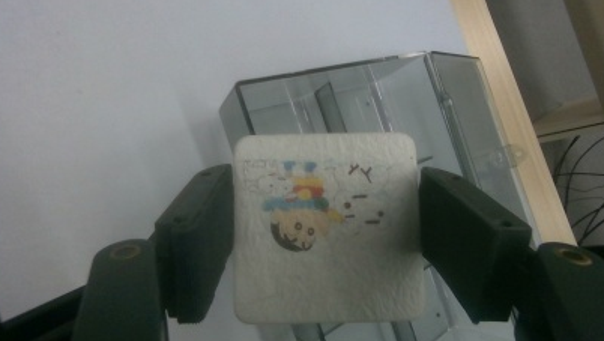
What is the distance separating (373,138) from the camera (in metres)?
0.090

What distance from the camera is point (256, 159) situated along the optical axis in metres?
0.088

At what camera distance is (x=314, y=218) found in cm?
8.7

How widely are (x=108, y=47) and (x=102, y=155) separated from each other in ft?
0.173

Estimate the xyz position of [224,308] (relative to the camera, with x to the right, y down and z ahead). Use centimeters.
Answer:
(-3.8, 6.8, 16.0)

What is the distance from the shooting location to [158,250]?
0.218ft

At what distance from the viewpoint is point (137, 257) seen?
0.205 feet

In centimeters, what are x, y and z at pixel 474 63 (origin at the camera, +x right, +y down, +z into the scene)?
(14.3, -8.9, 27.2)

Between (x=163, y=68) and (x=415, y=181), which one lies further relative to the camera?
(x=163, y=68)

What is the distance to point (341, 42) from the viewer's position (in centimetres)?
21.9

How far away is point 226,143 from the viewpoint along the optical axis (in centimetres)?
17.2

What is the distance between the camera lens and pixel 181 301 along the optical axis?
0.068 m

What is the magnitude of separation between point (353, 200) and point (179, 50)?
0.132m

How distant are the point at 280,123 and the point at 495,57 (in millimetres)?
272

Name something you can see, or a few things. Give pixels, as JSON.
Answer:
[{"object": "clear box", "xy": [397, 114]}]

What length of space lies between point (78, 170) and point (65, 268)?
0.041m

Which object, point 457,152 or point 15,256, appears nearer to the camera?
point 15,256

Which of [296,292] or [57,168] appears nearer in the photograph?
[296,292]
